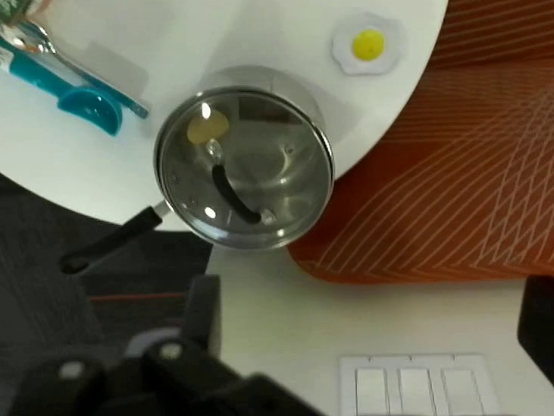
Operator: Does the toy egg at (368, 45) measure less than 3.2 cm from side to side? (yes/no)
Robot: No.
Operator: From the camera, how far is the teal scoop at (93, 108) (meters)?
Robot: 0.543
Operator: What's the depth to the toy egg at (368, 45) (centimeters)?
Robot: 48.7
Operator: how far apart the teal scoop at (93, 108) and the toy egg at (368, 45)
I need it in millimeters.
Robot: 267
